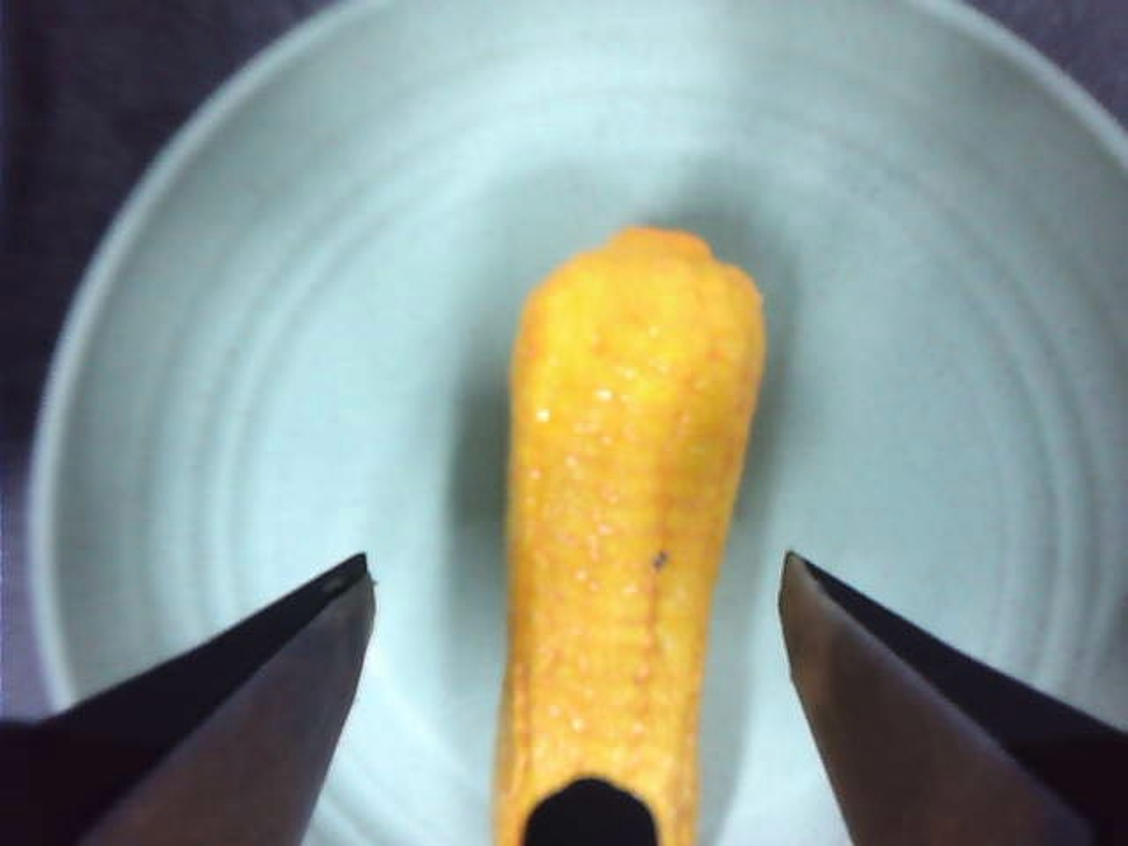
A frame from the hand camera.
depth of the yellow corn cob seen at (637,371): 117 mm
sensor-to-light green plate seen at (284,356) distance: 154 mm
